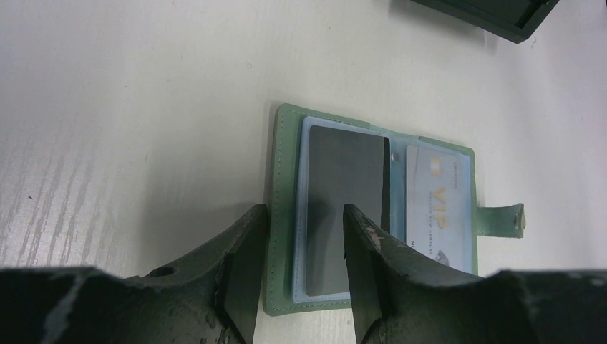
fingertips to the grey credit card near (348, 154): 43 mm
the white credit card near (436, 182) L/R of the fingertips: right
the white credit card near (436, 182) ahead of fingertips along the approach axis: 41 mm
